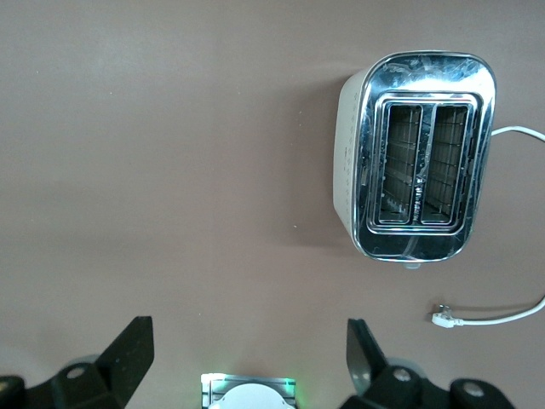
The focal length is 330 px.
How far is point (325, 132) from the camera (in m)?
0.545
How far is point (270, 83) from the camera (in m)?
0.527
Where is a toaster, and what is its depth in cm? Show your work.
Location: (416, 154)
Edges: (400, 261), (421, 51)
Apparent size = √((421 − 400)² + (261 − 51)²) = 211 px
True size ≈ 24.1 cm
Depth = focal length × true size ÷ apparent size = 330 × 24.1 ÷ 211 = 37.7 cm
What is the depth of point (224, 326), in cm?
64.3
